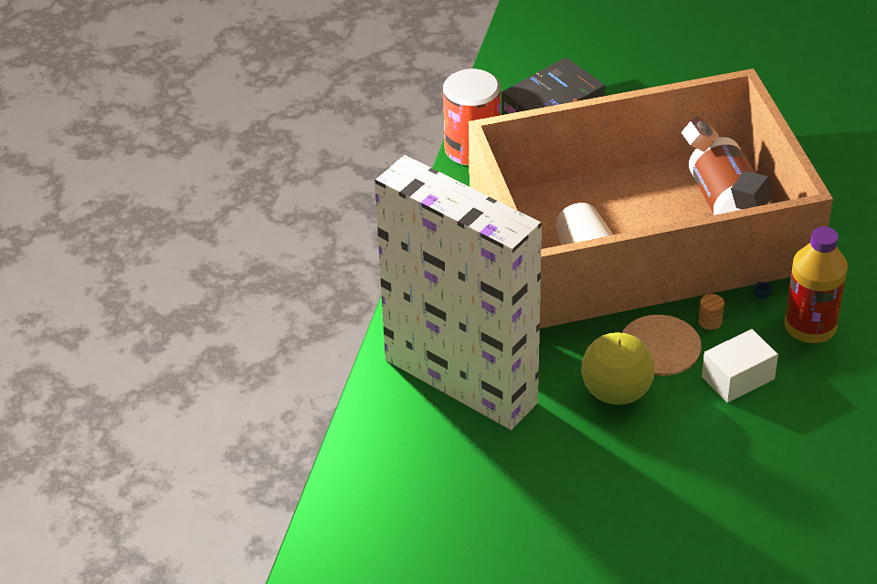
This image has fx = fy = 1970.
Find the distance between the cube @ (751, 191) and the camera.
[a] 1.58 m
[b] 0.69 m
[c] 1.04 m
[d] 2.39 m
[d] 2.39 m

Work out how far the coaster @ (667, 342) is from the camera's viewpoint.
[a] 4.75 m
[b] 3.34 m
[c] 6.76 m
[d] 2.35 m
[d] 2.35 m

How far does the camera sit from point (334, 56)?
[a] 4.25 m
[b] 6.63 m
[a] 4.25 m

